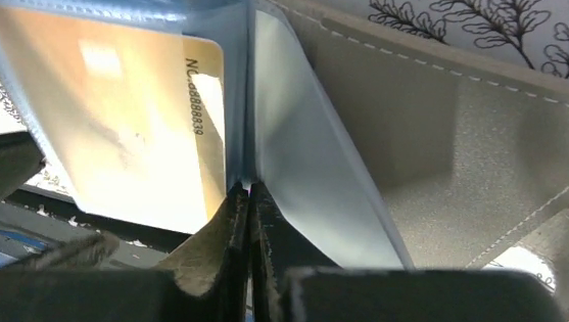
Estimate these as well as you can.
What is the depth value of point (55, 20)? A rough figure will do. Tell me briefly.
Around 9 centimeters.
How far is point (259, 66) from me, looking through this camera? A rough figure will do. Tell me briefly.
About 10 centimeters from the camera.
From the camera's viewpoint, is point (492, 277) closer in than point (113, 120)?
yes
